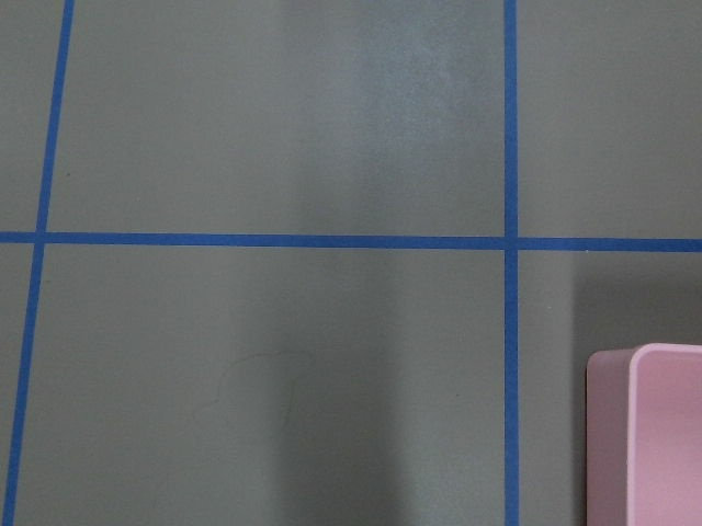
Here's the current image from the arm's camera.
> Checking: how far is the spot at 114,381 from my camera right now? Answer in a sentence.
From the lens, the spot at 114,381 is about 420 millimeters away.
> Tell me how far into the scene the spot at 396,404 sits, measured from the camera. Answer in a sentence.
Relative to the camera, the spot at 396,404 sits at a depth of 393 millimeters.
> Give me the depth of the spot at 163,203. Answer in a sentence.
The spot at 163,203 lies at roughly 437 millimeters from the camera.
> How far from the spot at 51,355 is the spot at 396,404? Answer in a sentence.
The distance of the spot at 396,404 from the spot at 51,355 is about 294 millimeters.
